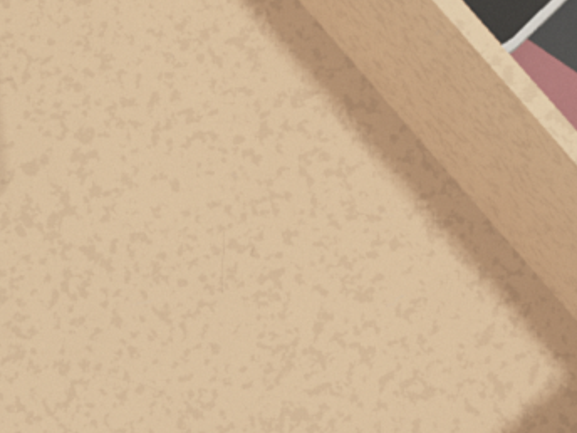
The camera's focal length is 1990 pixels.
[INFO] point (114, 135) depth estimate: 49 centimeters.
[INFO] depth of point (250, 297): 48 centimeters.
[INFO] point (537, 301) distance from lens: 48 centimeters.
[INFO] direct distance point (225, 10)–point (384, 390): 10 centimeters.
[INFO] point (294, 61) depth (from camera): 49 centimeters.
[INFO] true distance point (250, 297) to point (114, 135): 5 centimeters.
